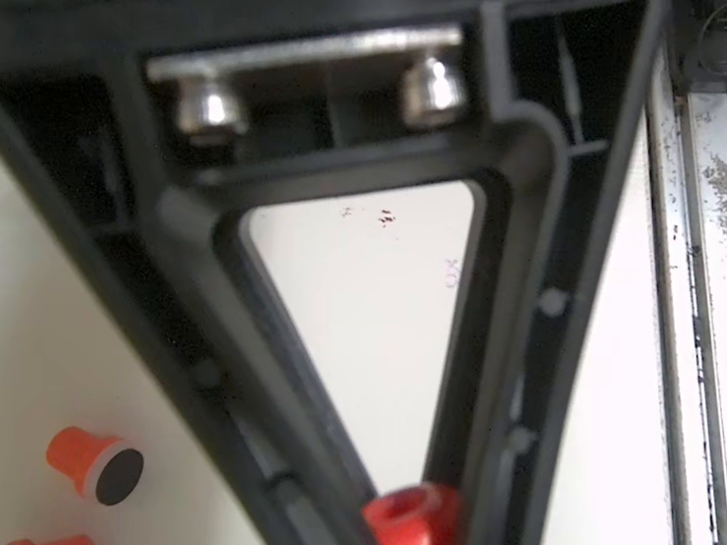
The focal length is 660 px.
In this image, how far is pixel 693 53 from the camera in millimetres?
330

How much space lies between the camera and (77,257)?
6.5 cm

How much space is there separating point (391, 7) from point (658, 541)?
11.26 inches

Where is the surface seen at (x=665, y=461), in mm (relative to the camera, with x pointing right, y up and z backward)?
(138, -80, -284)

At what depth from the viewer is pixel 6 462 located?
1.071 ft

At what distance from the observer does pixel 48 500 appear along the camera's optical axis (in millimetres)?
318

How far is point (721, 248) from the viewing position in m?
0.306

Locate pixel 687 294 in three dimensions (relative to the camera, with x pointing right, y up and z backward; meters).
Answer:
(0.159, -0.010, -0.303)

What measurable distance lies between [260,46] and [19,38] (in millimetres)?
20

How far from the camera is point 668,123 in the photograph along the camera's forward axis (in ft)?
1.084

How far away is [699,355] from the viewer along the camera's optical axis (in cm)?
29.5

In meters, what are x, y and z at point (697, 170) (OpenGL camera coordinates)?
(0.175, 0.050, -0.320)

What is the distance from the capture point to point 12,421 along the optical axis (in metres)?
0.332

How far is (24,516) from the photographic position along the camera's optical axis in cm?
31.7
